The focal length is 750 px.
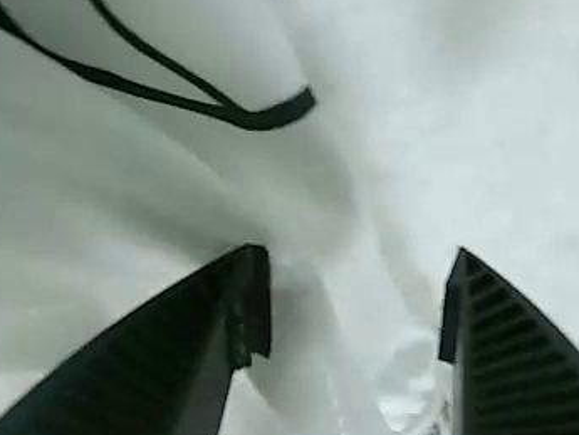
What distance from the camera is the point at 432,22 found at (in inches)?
5.46

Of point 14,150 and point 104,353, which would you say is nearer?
point 104,353

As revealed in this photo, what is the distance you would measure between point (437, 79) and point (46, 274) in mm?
88

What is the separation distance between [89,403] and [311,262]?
0.219ft

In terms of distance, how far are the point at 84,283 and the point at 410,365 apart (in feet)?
0.236

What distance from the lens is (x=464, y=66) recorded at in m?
0.143

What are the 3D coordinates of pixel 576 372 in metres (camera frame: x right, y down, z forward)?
(0.038, 0.020, 0.100)

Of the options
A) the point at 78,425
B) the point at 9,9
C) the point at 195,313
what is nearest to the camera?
the point at 78,425

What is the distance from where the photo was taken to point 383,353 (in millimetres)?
167

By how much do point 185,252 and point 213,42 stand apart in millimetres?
42

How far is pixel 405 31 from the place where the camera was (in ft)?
0.459

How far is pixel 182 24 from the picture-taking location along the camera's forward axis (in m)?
0.140

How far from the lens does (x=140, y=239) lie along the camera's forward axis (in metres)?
0.152

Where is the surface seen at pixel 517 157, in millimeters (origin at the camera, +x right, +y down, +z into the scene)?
(46, -12, 151)

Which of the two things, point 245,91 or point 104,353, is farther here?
point 245,91

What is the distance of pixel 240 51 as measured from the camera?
142mm

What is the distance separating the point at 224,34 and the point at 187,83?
0.038 ft

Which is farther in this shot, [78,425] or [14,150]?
[14,150]

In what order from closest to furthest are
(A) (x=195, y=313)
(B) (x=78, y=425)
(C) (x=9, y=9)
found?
(B) (x=78, y=425), (A) (x=195, y=313), (C) (x=9, y=9)

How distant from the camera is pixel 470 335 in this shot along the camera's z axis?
4.29 inches

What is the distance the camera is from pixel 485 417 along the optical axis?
0.303 ft

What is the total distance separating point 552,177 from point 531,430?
0.249ft

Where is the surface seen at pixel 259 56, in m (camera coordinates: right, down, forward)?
(-0.006, -0.031, 0.142)
